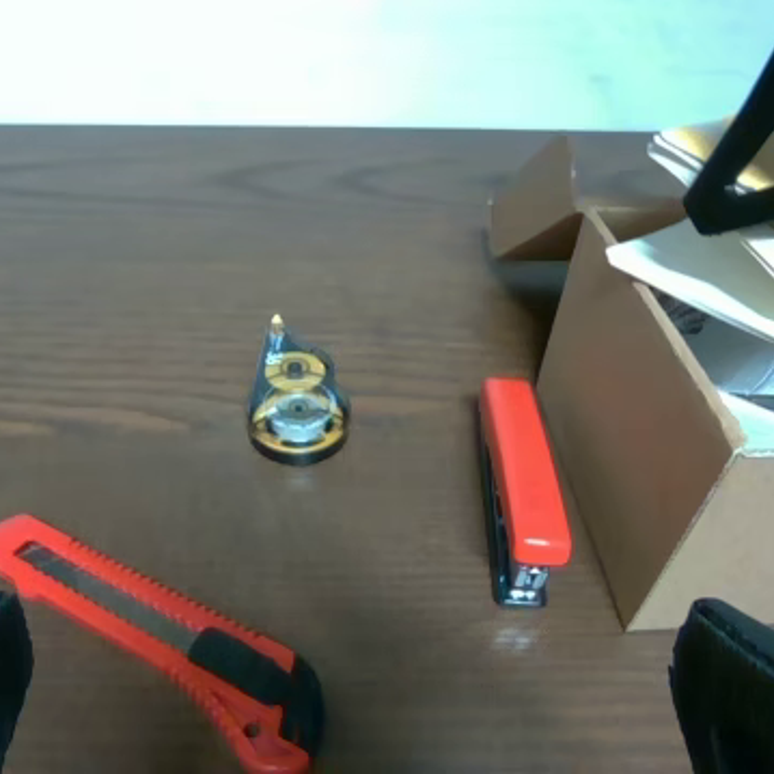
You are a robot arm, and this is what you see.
Up/down (gripper camera) from the gripper's centerline to the red cutter @ column 240, row 673 ... Down.
the stapler @ column 527, row 516 lateral displacement relative to the gripper ... Right 2.4 in.
the red cutter @ column 240, row 673 sideways correction ... Left 1.4 in.
the red cutter @ column 240, row 673 ahead of fingertips along the gripper's axis ... 3.5 in.
the stapler @ column 527, row 516 depth along approach from the gripper tips ... 4.9 in.
